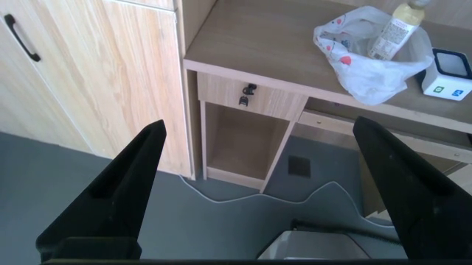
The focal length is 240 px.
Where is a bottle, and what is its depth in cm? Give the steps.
Position in the image: (403, 23)
Edge pixels: (388, 21), (410, 35)
Apparent span = sqrt((410 - 388)^2 + (35 - 21)^2) = 26 px
Physical span ≈ 6.2 cm
Distance = focal length * physical span / apparent span = 240 * 6.2 / 26 = 57.2 cm
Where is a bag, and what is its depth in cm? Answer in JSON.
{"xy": [372, 78], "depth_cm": 52.6}
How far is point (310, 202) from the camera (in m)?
1.129
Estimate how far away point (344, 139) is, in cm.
126.7
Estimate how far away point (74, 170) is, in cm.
111.3
